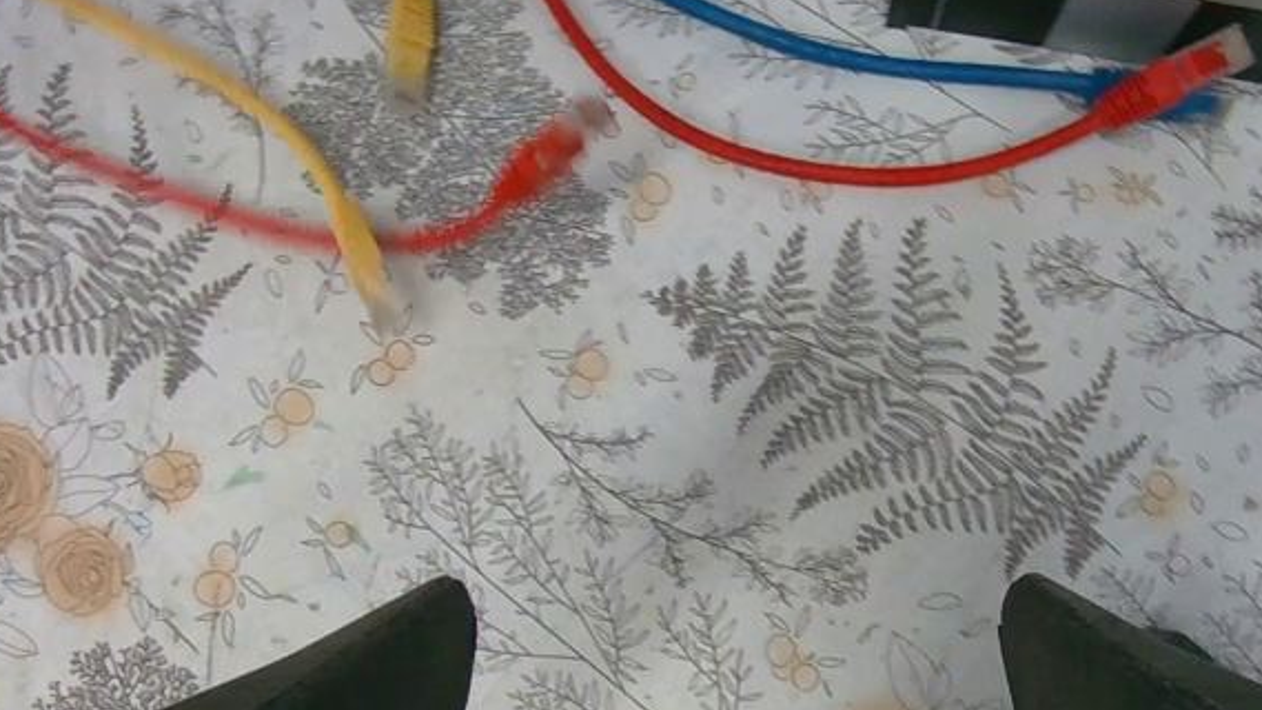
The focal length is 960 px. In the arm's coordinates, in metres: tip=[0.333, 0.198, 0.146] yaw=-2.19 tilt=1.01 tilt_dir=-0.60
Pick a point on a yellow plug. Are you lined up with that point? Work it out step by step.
Yellow plug: at (415, 12)
Where the gripper would land if lowered vertically: (756, 605)
Error right in the picture ≈ -0.109 m
Error up in the picture ≈ 0.190 m
Picture right, in the arm's axes = (cos(yaw), sin(yaw)) = (cos(-2.19), sin(-2.19)) = (-0.580, -0.814)
Picture up, in the arm's axes = (-sin(yaw), cos(yaw)) = (0.814, -0.580)
Move = error right × picture right + error up × picture up = -0.109 × (-0.580, -0.814) + 0.190 × (0.814, -0.580) = (0.218, -0.021) m
Goal = tip + move = (0.333, 0.198) + (0.218, -0.021) = (0.551, 0.177) m
Distance to move = √(0.218² + (-0.021)²) = 0.219 m
Lined up (within 0.02 m)? 0.219 ≥ 0.02, so no
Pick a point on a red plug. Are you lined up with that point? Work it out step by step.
Red plug: at (1185, 69)
Where the gripper would land if lowered vertically: (756, 605)
Error right in the picture ≈ 0.127 m
Error up in the picture ≈ 0.154 m
Picture right, in the arm's axes = (cos(yaw), sin(yaw)) = (cos(-2.19), sin(-2.19)) = (-0.580, -0.814)
Picture up, in the arm's axes = (-sin(yaw), cos(yaw)) = (0.814, -0.580)
Move = error right × picture right + error up × picture up = 0.127 × (-0.580, -0.814) + 0.154 × (0.814, -0.580) = (0.052, -0.193) m
Goal = tip + move = (0.333, 0.198) + (0.052, -0.193) = (0.385, 0.005) m
Distance to move = √(0.052² + (-0.193)²) = 0.200 m
Lined up (within 0.02 m)? 0.200 ≥ 0.02, so no
